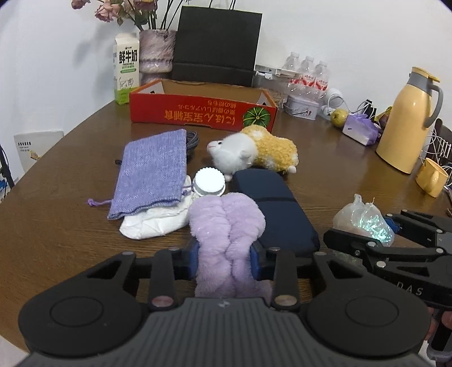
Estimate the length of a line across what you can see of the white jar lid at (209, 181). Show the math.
True size ≈ 3.9 cm
Endpoints: (192, 184), (224, 179)
Size in the image = sqrt((224 - 192)^2 + (184 - 179)^2) = 32 px
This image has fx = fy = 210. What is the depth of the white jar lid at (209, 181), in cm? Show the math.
Distance = focal length * true size / size in the image = 210 * 3.9 / 32 = 25.6 cm
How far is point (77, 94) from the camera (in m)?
0.652
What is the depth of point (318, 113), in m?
0.738
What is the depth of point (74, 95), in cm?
65.0
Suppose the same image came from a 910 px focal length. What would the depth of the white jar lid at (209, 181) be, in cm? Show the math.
Distance = focal length * true size / size in the image = 910 * 3.9 / 32 = 110.9 cm
